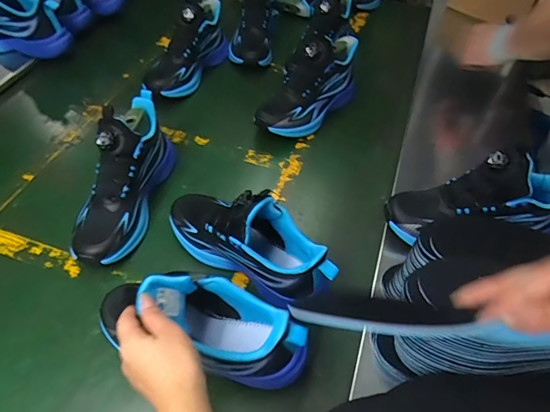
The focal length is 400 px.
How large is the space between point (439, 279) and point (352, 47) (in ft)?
1.962

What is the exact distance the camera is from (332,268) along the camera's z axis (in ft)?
1.545

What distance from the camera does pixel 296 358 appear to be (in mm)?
435

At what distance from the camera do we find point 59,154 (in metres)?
0.746

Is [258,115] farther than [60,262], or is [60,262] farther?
[258,115]

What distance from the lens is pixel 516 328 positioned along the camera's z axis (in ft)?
0.923

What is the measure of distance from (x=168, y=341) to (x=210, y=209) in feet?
0.885

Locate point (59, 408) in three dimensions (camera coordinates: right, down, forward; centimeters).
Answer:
(-24.8, 23.3, 47.7)

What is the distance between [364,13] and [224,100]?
0.631 metres

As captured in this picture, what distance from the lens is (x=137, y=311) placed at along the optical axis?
15.29 inches

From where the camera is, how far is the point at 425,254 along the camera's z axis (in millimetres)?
446

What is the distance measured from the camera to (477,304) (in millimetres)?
321

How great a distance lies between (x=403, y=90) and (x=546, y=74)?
44.6cm

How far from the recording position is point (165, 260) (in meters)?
0.623

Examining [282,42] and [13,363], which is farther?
[282,42]

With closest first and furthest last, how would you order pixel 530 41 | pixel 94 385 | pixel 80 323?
pixel 94 385 → pixel 80 323 → pixel 530 41

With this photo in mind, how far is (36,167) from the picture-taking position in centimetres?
73.1

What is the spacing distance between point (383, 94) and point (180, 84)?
881 millimetres

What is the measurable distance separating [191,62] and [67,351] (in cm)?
59.2

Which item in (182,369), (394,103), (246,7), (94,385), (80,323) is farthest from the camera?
(394,103)

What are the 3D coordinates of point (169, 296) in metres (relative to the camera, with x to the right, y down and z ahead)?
(-0.107, 0.093, 0.418)

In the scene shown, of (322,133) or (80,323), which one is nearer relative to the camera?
(80,323)

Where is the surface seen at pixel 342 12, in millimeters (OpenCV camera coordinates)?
(165, -467, 960)
